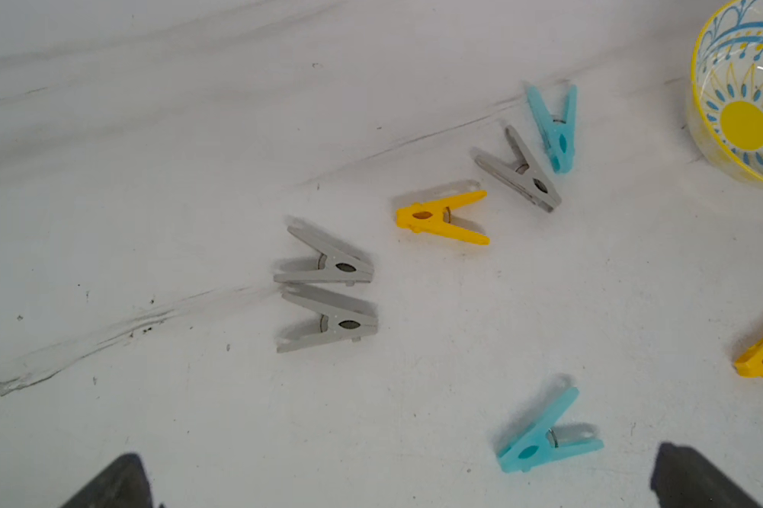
Tapping the teal-blue plastic clothespin at pixel 531,449 on its right edge sends it which way, away from the centre or toward the centre of the image?
[A] away from the centre [B] toward the centre
Answer:
B
If the right half of the photo were blacked out, could you still see the teal-blue plastic clothespin at pixel 531,449?
[A] no [B] yes
Answer:
A
